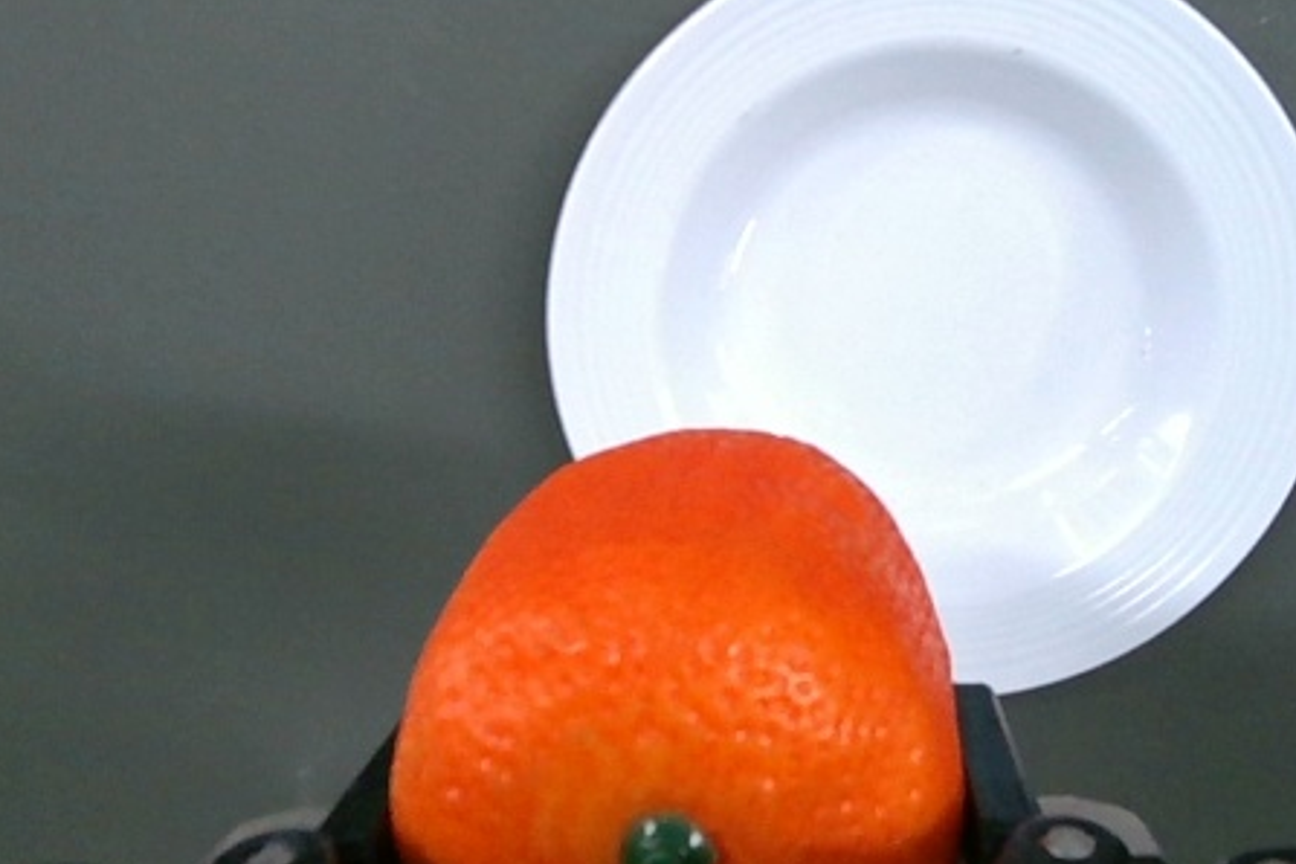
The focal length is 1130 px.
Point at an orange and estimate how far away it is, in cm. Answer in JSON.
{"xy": [676, 775], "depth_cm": 11.1}
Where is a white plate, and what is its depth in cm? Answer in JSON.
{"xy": [949, 210], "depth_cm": 33.2}
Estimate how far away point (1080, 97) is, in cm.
30.9
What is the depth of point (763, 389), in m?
0.338
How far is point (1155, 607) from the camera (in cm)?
32.4
